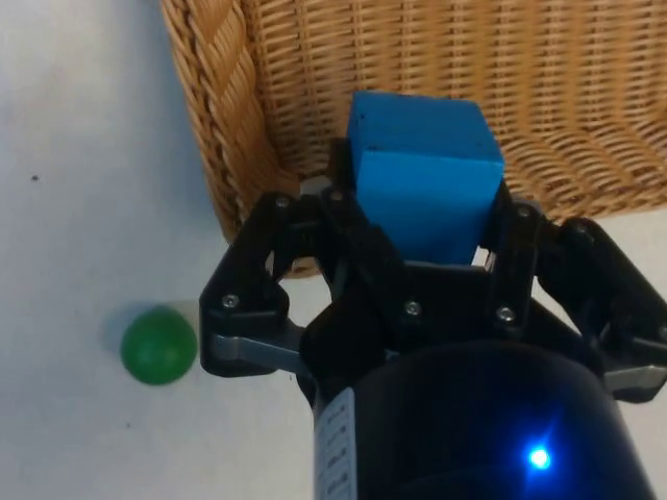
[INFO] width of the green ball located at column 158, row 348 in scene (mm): 43
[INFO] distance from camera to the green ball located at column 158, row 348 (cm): 35.9
